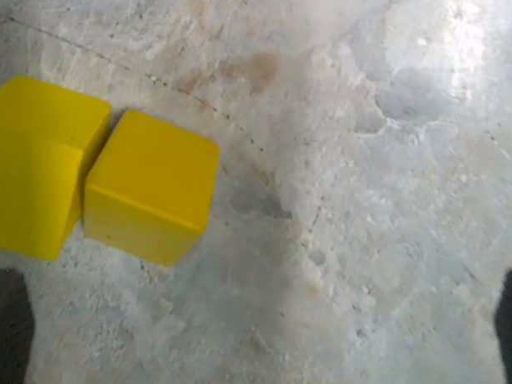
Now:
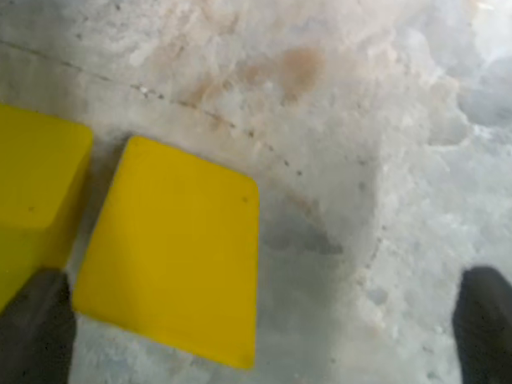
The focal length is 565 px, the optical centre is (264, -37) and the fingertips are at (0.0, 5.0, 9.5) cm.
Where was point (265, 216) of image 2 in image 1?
[233, 182]
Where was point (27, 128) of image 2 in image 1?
[70, 97]
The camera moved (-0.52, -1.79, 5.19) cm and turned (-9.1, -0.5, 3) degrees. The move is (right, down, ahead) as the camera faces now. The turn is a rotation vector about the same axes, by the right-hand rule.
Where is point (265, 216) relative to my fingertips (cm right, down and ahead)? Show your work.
In image 1: (233, 182)
Lens distortion: small
With the camera's turn undone = (233, 182) rotated by (9.1, 0.5, -3) degrees = (248, 85)
Shift in y = 85 − 216 = -131 px
Pixels from centre = 85 − (-37) = 122 px
Depth = (focal length × move down − pixels from centre × move ahead) / shift = (565 × (-1.79) − 122 × 5.19) / (-131) = (-1011.35 − 633.18) / (-131) = -1644.53 / (-131) = 12.6 cm
Right of the camera ≈ 0.0 cm
Down from the camera ≈ 5.2 cm
From the fingertips = (right, down, depth) − fingertips = (0.0, 5.2, 12.6) − (0.0, 5.0, 9.5) = (0.0, 0.2, 3.1) cm
Between the fingers? no
